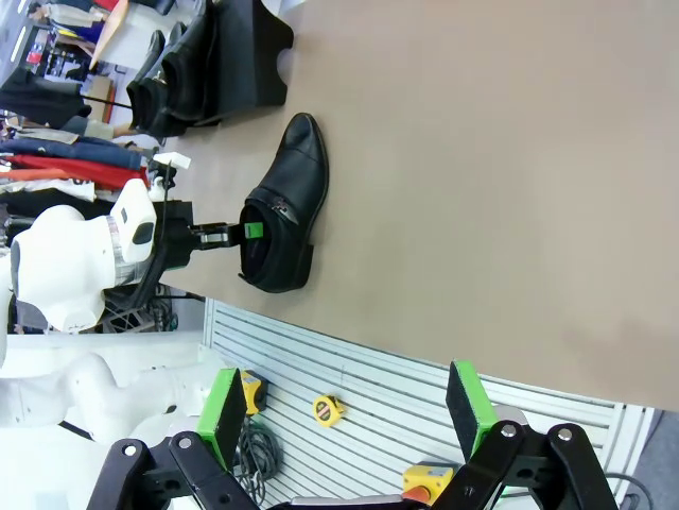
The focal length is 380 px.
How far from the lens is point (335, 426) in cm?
72.0

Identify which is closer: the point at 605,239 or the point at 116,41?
the point at 605,239

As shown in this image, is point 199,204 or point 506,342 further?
point 199,204

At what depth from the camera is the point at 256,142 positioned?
27.03 inches

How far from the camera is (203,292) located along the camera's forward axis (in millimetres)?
792

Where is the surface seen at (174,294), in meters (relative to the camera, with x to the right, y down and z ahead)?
(-1.247, 0.234, 2.743)

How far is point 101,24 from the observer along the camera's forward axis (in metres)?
3.53

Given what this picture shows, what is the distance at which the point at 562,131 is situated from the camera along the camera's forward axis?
1.125 ft

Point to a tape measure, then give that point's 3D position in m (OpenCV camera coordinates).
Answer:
(326,410), at (-0.025, 0.283, 0.709)

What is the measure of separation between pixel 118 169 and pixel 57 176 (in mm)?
320

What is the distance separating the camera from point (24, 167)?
51.01 inches

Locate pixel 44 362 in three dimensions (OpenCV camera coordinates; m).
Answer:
(-1.364, 0.457, 1.371)

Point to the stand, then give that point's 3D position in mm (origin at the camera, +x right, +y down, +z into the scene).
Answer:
(249, 51), at (-152, -362, 579)

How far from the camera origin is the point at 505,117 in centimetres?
38.6

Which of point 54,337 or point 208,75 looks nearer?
point 208,75

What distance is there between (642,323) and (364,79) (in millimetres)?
478

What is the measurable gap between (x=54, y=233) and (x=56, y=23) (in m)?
4.98

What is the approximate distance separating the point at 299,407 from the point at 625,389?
64.5cm

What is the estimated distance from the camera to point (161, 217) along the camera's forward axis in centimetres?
43.3
